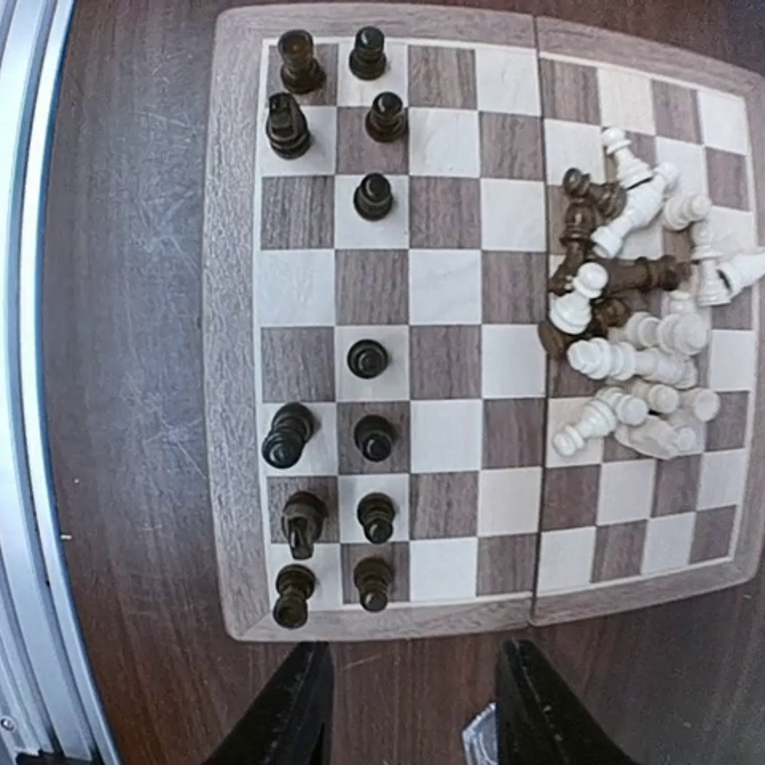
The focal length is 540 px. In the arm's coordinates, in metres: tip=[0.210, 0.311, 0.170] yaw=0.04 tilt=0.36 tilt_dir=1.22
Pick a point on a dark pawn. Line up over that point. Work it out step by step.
Dark pawn: pixel (388, 118)
Spot straight below the gripper: (367, 485)
Error right in the image ≈ 0.009 m
Error up in the image ≈ 0.143 m
Image right, in the arm's axes = (cos(yaw), sin(yaw)) = (cos(0.04), sin(0.04)) = (0.999, 0.040)
Image up, in the arm's axes = (-sin(yaw), cos(yaw)) = (-0.040, 0.999)
Move = error right * image right + error up * image up = 0.009 * (0.999, 0.040) + 0.143 * (-0.040, 0.999) = (0.003, 0.143) m
Goal = tip + move = (0.210, 0.311) + (0.003, 0.143) = (0.213, 0.454) m
Distance to move = sqrt(0.003^2 + 0.143^2) = 0.143 m
Lined up before the move (within 0.02 m)? 0.143 >= 0.02, so no
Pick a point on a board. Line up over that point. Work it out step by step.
Board: pixel (515, 534)
Spot straight below the gripper: (367, 485)
Error right in the image ≈ 0.065 m
Error up in the image ≈ -0.028 m
Image right, in the arm's axes = (cos(yaw), sin(yaw)) = (cos(0.04), sin(0.04)) = (0.999, 0.040)
Image up, in the arm's axes = (-sin(yaw), cos(yaw)) = (-0.040, 0.999)
Move = error right * image right + error up * image up = 0.065 * (0.999, 0.040) + (-0.028) * (-0.040, 0.999) = (0.066, -0.025) m
Goal = tip + move = (0.210, 0.311) + (0.066, -0.025) = (0.276, 0.286) m
Distance to move = sqrt(0.066^2 + (-0.025)^2) = 0.071 m
Lined up before the move (within 0.02 m)? 0.071 >= 0.02, so no
